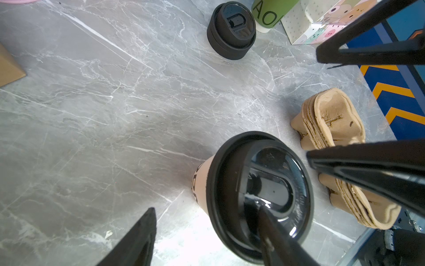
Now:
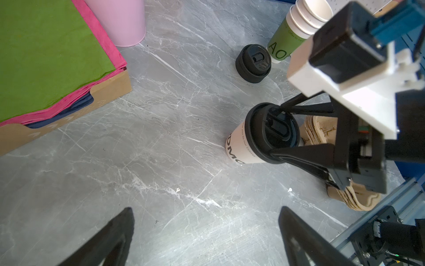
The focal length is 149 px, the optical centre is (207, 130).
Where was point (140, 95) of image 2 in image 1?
[43, 84]
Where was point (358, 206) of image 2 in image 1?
[374, 223]
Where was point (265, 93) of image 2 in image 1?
[249, 74]
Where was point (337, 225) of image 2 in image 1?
[342, 242]
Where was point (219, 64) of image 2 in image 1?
[183, 33]
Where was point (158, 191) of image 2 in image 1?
[71, 242]
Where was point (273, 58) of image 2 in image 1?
[259, 25]
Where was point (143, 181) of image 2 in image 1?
[42, 230]
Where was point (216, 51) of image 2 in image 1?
[178, 14]
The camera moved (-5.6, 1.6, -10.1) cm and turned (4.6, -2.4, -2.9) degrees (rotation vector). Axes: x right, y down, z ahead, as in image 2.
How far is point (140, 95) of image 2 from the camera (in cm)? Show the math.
Same point in image 1: (43, 84)
Lens distortion: small
Without the rotation = (43, 84) rotated by (-4.6, 2.4, 2.9) degrees = (62, 91)
Parallax in x = 62 − 140 = -78 px
Pixels from centre = 62 − 207 = -145 px
Depth = (focal length × move right − pixels from centre × move ahead) / parallax = (149 × (-5.6) − (-145) × (-10.1)) / (-78) = (-834.4 − 1464.5) / (-78) = -2298.9 / (-78) = 29.5 cm
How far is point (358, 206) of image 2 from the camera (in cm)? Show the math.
Same point in image 1: (374, 223)
Lens distortion: small, but non-square pixels can throw off triangulation
Depth by eye ≈ 29.6 cm
